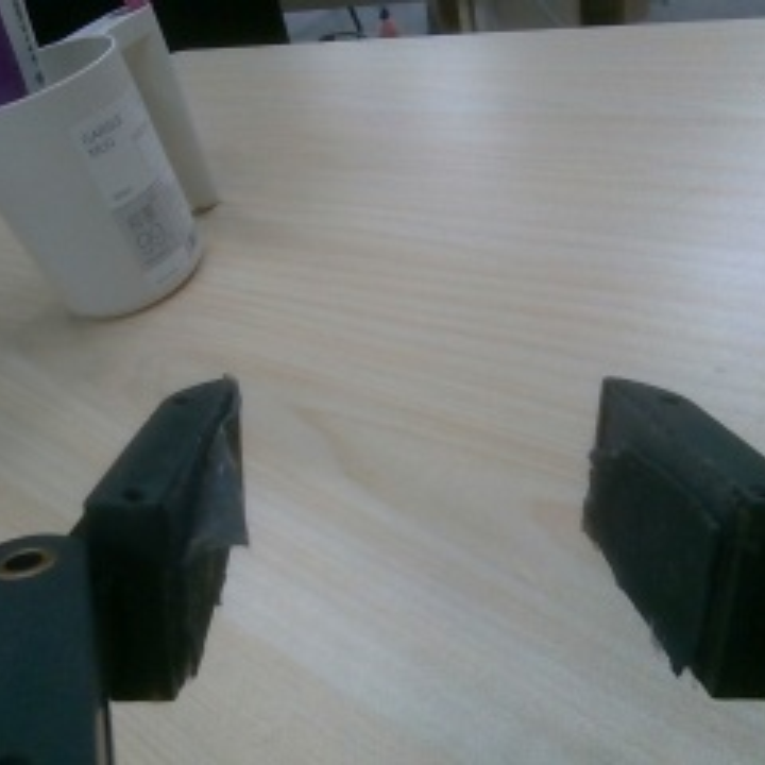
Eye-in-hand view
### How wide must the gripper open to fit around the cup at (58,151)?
0.069 m

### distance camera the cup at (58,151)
0.253 m

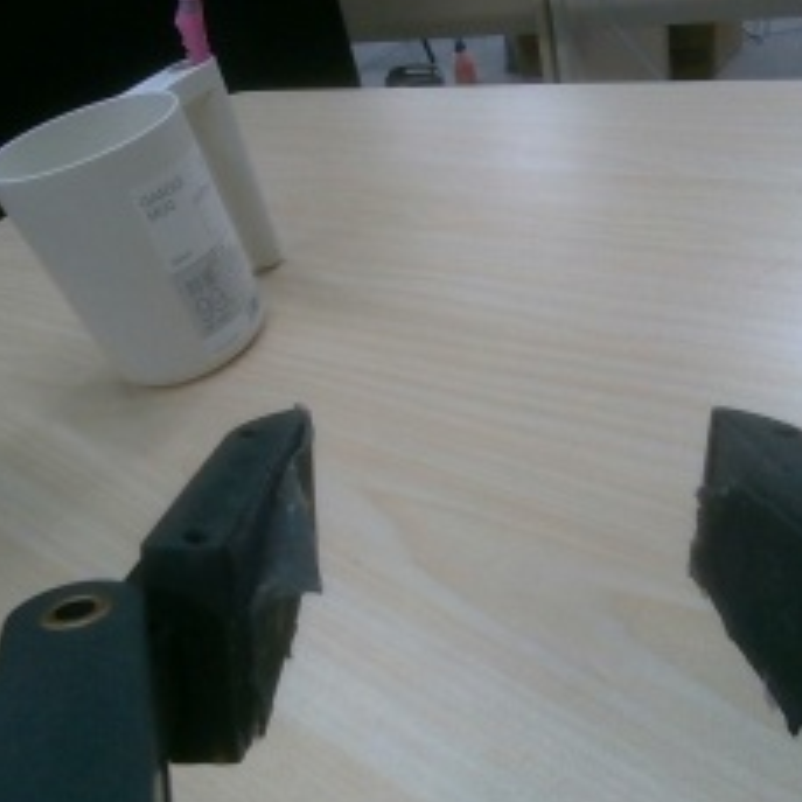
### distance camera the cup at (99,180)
0.256 m

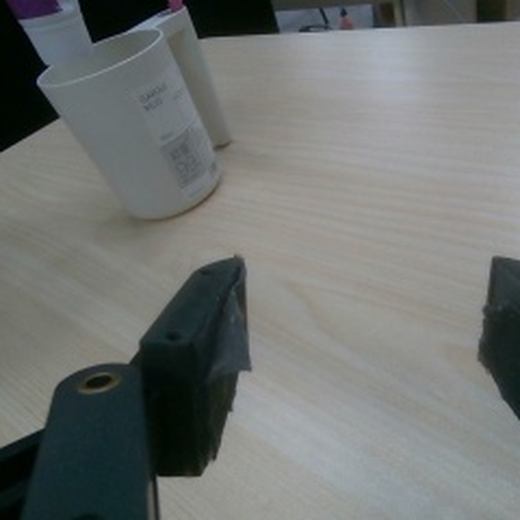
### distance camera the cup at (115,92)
0.248 m

